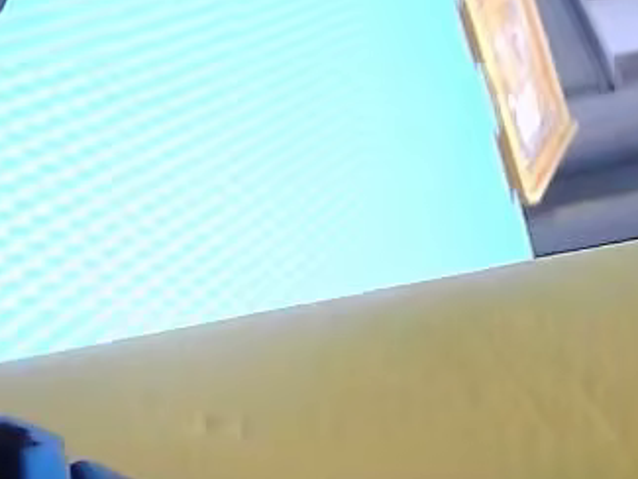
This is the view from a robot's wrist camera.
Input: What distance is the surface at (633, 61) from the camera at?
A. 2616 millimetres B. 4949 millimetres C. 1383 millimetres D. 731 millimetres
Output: A.
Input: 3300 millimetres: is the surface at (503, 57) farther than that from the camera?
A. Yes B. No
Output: B.
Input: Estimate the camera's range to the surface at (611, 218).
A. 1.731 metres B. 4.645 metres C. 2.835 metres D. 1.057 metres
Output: A.
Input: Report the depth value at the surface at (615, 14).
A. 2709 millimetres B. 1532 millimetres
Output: A.
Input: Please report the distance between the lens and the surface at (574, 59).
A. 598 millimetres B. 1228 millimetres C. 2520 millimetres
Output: C.
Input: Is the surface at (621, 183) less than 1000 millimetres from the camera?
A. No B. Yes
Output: A.
